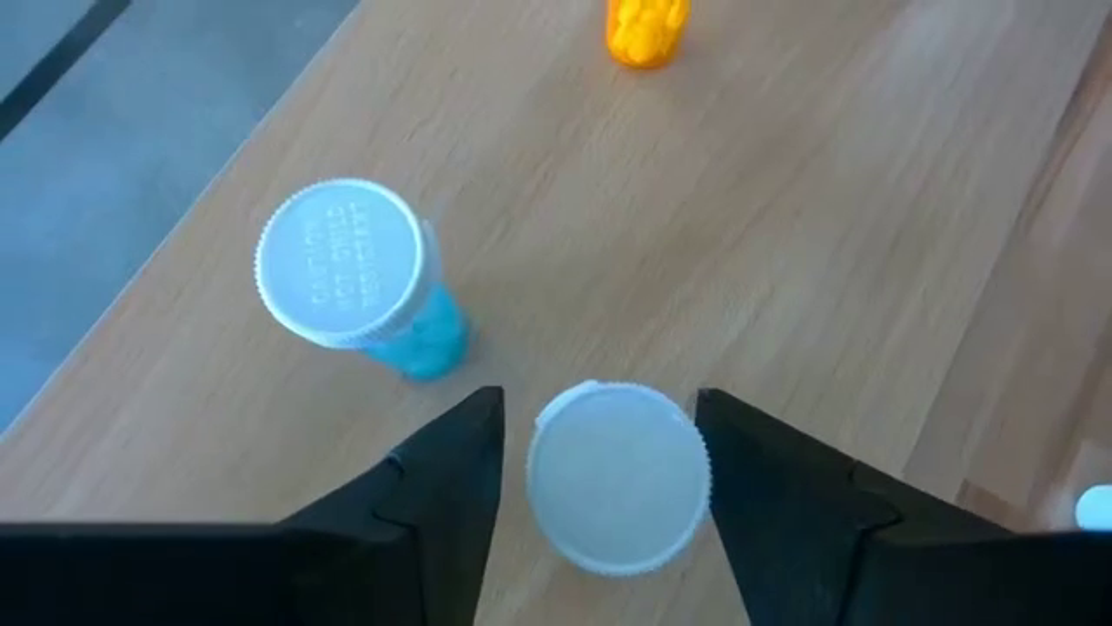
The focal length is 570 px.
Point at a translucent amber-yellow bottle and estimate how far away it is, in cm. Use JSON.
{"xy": [643, 51], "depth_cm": 15.8}
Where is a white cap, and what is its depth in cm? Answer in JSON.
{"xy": [619, 461], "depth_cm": 7.6}
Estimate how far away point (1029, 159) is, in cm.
15.7
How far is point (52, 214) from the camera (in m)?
1.21
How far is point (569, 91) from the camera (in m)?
0.16
